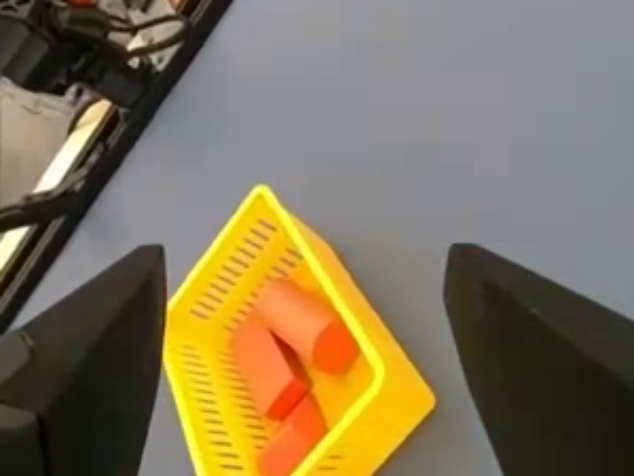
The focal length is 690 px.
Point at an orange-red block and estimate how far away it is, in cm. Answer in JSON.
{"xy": [267, 362], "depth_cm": 37.1}
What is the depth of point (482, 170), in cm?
34.0
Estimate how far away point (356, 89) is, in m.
0.449
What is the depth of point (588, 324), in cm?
7.5
